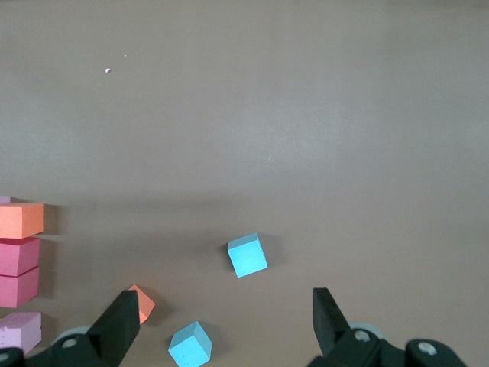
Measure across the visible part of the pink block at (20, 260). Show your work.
Real span ≈ 6.4 cm
Opposite edges: (20, 239), (20, 274)
Span in pixels = 274 - 239 = 35 px
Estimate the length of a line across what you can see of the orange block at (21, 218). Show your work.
Real span ≈ 6.7 cm
Opposite edges: (21, 202), (21, 238)
Span in pixels = 238 - 202 = 36 px
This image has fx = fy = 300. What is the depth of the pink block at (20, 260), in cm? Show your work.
Distance = focal length * real span / span in pixels = 300 * 6.4 / 35 = 54.9 cm
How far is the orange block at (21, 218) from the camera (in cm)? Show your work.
Distance = focal length * real span / span in pixels = 300 * 6.7 / 36 = 55.8 cm
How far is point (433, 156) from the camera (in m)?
0.610
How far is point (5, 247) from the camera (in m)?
0.543
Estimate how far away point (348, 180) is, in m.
0.611
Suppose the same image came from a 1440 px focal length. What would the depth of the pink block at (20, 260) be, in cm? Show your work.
Distance = focal length * real span / span in pixels = 1440 * 6.4 / 35 = 263.3 cm
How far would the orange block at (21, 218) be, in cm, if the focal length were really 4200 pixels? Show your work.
Distance = focal length * real span / span in pixels = 4200 * 6.7 / 36 = 781.7 cm
